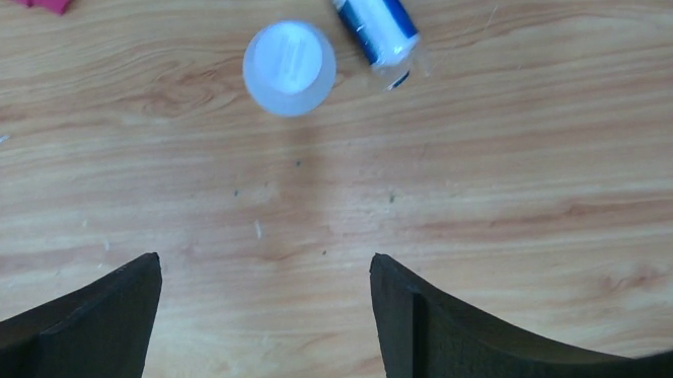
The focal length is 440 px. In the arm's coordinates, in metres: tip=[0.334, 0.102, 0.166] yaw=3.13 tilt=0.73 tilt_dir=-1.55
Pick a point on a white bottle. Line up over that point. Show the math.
White bottle: at (290, 61)
Where the gripper would land: (281, 207)
Error right in the picture ≈ 0.008 m
Error up in the picture ≈ 0.075 m
Picture right, in the arm's axes = (cos(yaw), sin(yaw)) = (cos(3.13), sin(3.13)) = (-1.000, 0.012)
Picture up, in the arm's axes = (-sin(yaw), cos(yaw)) = (-0.012, -1.000)
Move = error right × picture right + error up × picture up = 0.008 × (-1.000, 0.012) + 0.075 × (-0.012, -1.000) = (-0.009, -0.075) m
New position = tip + move = (0.334, 0.102) + (-0.009, -0.075) = (0.325, 0.027) m
Distance to move = √((-0.009)² + (-0.075)²) = 0.076 m
Lined up before the move (within 0.02 m)? 0.076 ≥ 0.02, so no
